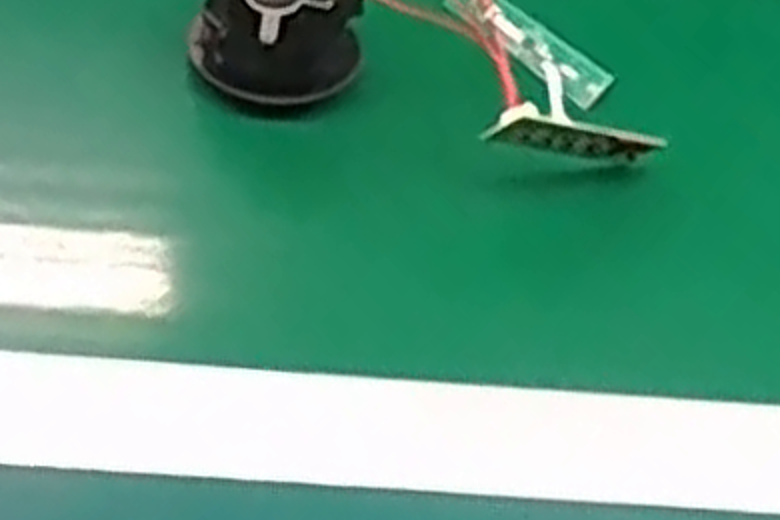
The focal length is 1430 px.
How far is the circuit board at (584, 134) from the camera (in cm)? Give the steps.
Endpoints: (498, 119), (662, 151)
Actual size ≈ 6.2 cm
Apparent size = √((662 - 498)² + (151 - 119)²) = 167 px
Distance from the camera = focal length × actual size / apparent size = 1430 × 6.2 / 167 = 53.1 cm
